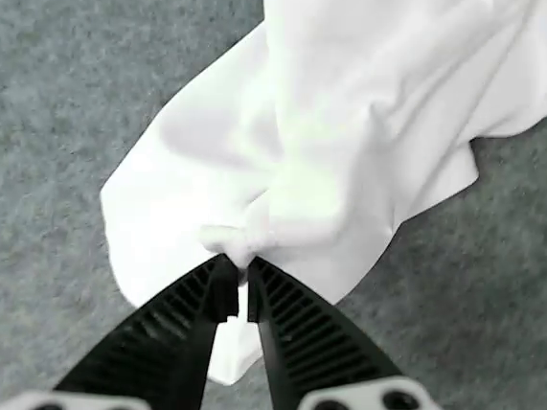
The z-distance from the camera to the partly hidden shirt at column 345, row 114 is 15 cm.
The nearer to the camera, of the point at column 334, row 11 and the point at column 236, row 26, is the point at column 334, row 11.
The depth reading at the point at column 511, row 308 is 20 cm.
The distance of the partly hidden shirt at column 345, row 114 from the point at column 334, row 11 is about 3 cm.
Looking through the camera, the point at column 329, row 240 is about 15 cm away.
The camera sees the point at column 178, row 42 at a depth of 17 cm.
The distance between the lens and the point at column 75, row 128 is 18 cm.
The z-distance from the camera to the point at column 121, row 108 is 18 cm.
